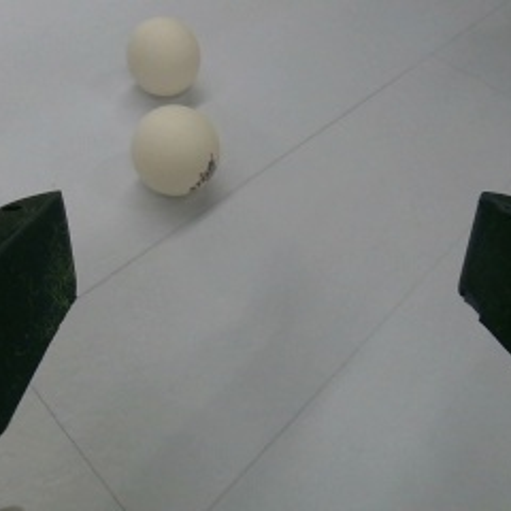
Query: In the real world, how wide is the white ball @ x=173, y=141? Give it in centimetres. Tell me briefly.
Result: The white ball @ x=173, y=141 is roughly 3.7 centimetres across.
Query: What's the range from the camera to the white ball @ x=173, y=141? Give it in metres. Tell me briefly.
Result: The camera is separated from the white ball @ x=173, y=141 by 0.195 metres.
